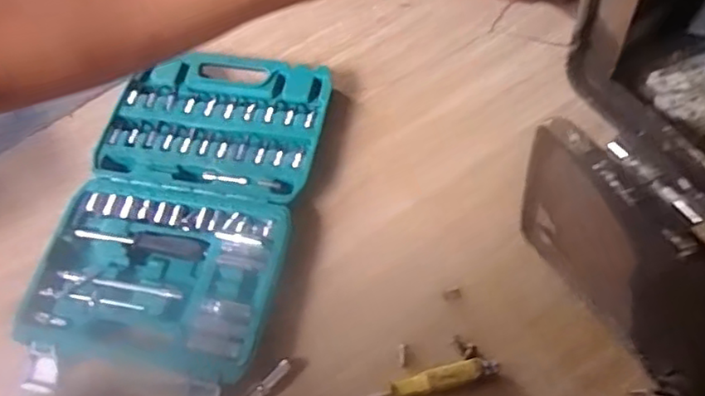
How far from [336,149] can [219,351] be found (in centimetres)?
26.3

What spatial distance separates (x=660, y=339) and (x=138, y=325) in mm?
495

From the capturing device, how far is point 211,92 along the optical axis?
0.773 m

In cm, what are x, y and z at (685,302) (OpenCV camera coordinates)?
(13.5, 4.2, 25.5)

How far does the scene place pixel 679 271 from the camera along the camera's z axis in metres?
0.247

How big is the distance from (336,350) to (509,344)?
0.537 ft

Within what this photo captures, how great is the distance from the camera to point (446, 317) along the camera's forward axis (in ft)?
2.020

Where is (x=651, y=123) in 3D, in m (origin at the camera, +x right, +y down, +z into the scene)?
(0.114, -0.028, 0.244)

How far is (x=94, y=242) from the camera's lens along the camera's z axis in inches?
26.71

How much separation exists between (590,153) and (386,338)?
39.1 centimetres

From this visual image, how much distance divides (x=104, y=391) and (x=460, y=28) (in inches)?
22.85

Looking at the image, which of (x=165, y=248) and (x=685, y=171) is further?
(x=165, y=248)

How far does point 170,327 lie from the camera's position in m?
0.625

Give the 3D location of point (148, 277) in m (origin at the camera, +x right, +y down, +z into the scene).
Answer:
(-0.207, 0.081, 0.661)

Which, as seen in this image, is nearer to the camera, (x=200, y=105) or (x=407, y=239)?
(x=407, y=239)

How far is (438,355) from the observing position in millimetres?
596

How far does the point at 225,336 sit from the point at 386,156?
0.268 m

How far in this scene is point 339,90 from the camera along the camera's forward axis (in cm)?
79.0

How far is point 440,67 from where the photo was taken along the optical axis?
79.5cm

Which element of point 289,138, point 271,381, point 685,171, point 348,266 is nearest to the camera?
point 685,171

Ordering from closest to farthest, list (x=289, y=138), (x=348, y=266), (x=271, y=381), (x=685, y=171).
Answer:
(x=685, y=171) < (x=271, y=381) < (x=348, y=266) < (x=289, y=138)

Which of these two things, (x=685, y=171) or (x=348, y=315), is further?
(x=348, y=315)

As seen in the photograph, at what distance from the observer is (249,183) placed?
2.283 feet
